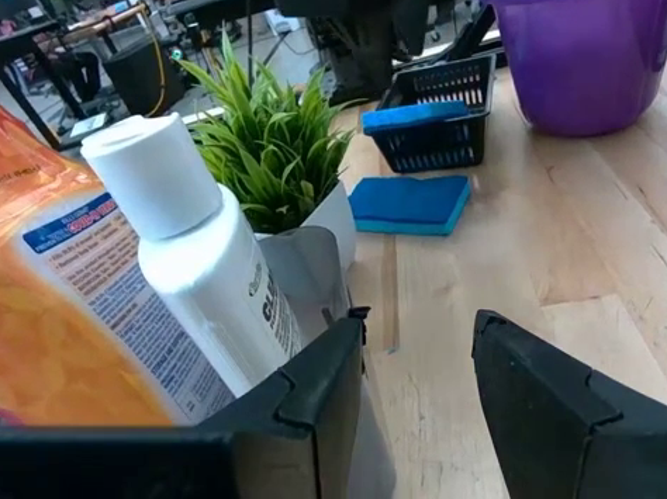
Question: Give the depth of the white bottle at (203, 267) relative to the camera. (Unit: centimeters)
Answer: Roughly 11.9 cm

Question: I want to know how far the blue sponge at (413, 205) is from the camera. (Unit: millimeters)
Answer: Roughly 369 mm

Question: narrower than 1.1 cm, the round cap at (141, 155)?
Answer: No

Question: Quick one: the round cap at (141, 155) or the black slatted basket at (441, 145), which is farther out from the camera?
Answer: The black slatted basket

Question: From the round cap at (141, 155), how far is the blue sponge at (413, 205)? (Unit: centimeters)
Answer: Roughly 26.9 cm

